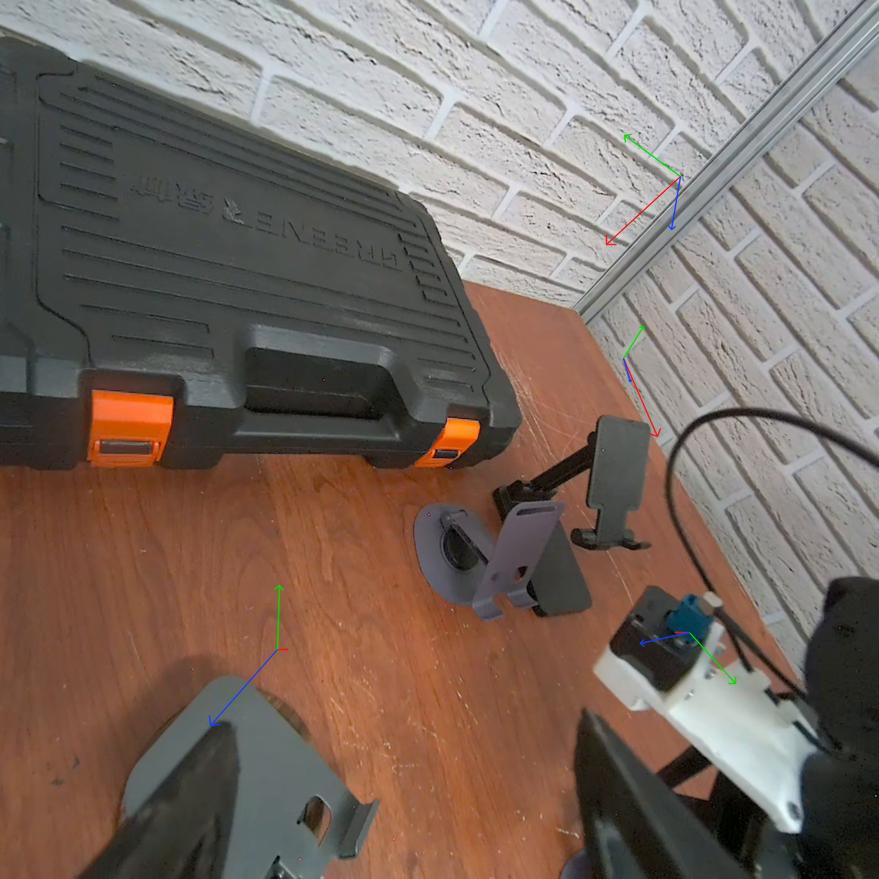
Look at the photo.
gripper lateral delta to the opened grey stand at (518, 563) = 7.8 cm right
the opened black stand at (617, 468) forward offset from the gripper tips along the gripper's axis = 27.8 cm
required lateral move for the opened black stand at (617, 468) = right
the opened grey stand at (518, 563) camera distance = 35.7 cm
